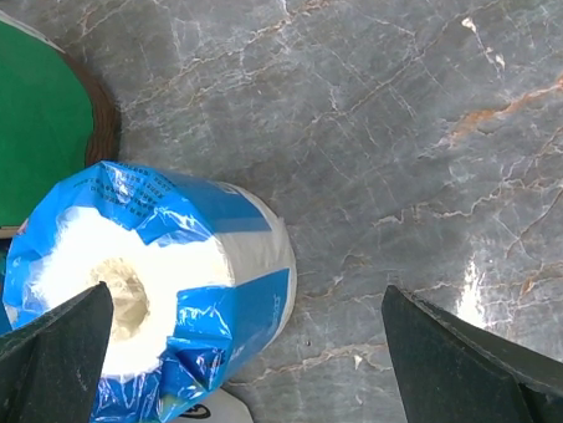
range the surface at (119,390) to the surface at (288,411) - 5 inches
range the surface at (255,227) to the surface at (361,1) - 6 inches
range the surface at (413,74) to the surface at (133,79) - 7 inches
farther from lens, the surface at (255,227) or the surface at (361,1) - the surface at (361,1)
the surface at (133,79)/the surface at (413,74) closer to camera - the surface at (413,74)
